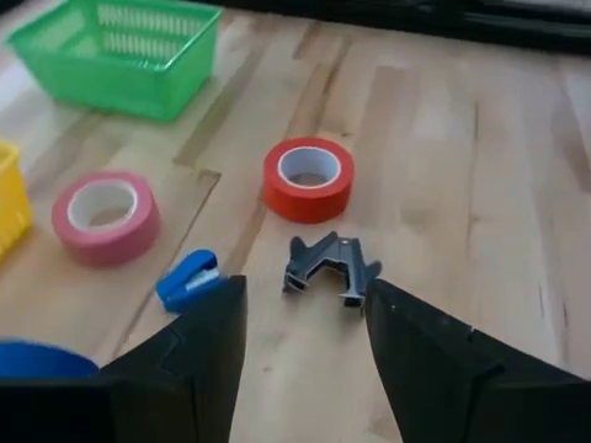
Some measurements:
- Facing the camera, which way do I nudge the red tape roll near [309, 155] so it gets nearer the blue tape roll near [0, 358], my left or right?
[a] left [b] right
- b
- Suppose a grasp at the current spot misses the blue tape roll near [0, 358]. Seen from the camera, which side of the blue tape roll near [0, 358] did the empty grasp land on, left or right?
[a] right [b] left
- a
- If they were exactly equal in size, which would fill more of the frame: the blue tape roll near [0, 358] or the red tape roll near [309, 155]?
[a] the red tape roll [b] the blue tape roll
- b
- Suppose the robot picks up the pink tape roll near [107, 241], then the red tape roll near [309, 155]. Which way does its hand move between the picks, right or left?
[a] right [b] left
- a
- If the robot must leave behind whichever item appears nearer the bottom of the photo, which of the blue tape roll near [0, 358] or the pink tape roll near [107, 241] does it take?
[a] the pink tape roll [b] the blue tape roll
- a
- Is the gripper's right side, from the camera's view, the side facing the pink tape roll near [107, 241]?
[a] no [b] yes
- a
